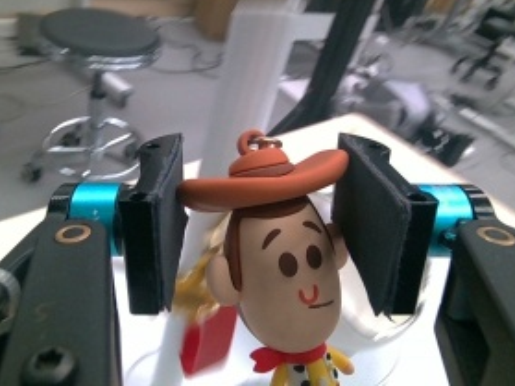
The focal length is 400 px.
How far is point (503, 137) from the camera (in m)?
2.384
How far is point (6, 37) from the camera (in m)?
1.939
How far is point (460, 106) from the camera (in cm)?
263.4
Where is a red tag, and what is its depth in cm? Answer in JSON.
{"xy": [209, 335], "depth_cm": 17.0}
